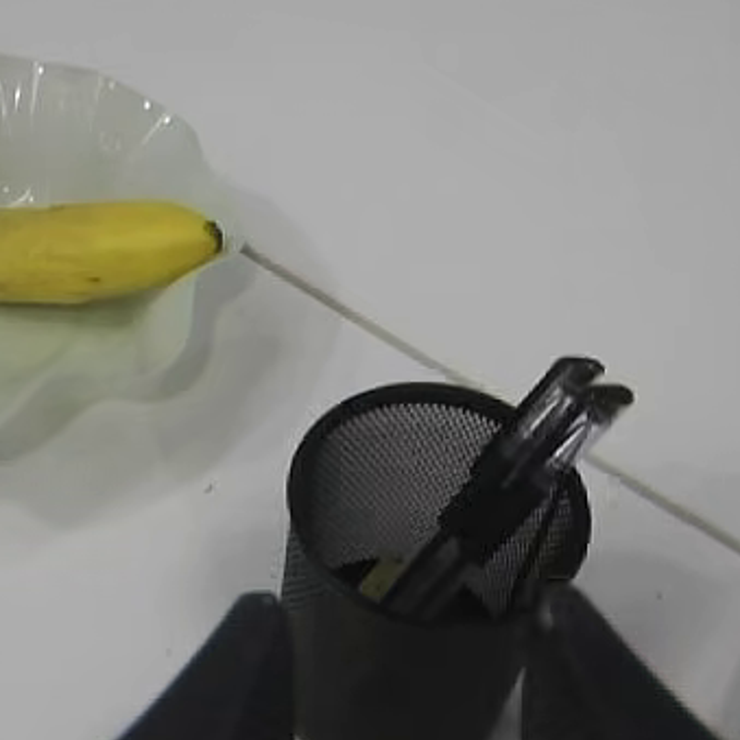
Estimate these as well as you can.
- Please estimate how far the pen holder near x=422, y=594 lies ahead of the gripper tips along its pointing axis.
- roughly 16.8 cm
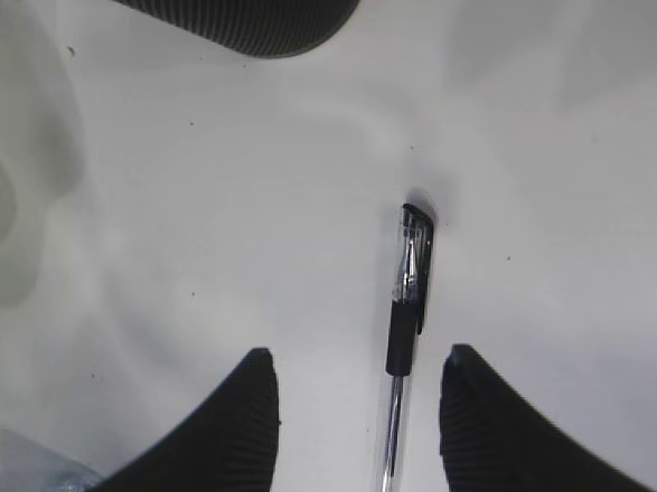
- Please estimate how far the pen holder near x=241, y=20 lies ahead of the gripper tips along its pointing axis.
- roughly 7.5 cm
